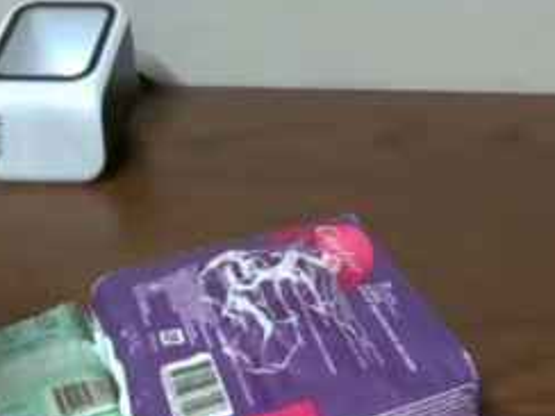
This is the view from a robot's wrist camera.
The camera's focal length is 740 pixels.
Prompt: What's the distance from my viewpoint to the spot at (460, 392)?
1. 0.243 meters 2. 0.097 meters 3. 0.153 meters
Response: 1

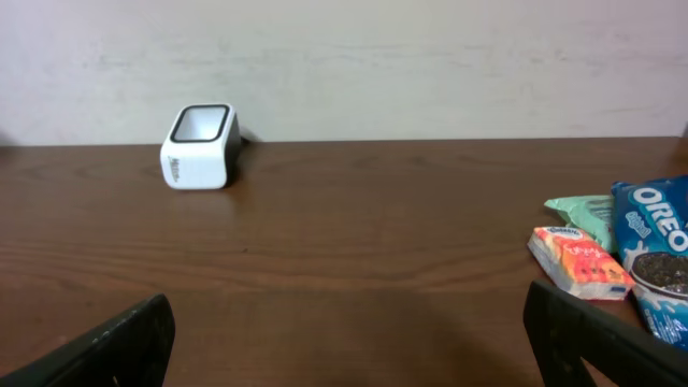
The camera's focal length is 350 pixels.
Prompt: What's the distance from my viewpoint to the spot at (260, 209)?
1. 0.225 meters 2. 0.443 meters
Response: 2

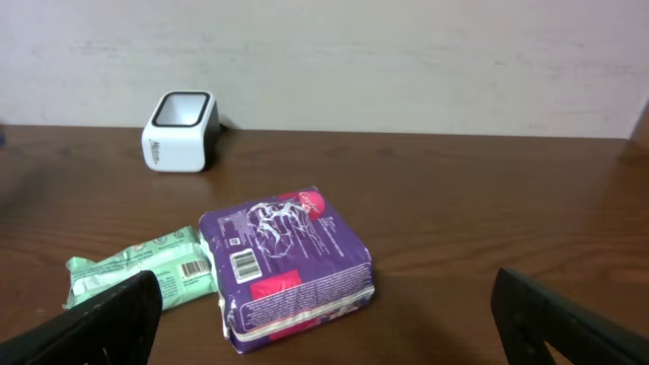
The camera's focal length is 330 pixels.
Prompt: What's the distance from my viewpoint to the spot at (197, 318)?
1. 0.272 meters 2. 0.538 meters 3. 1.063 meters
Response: 1

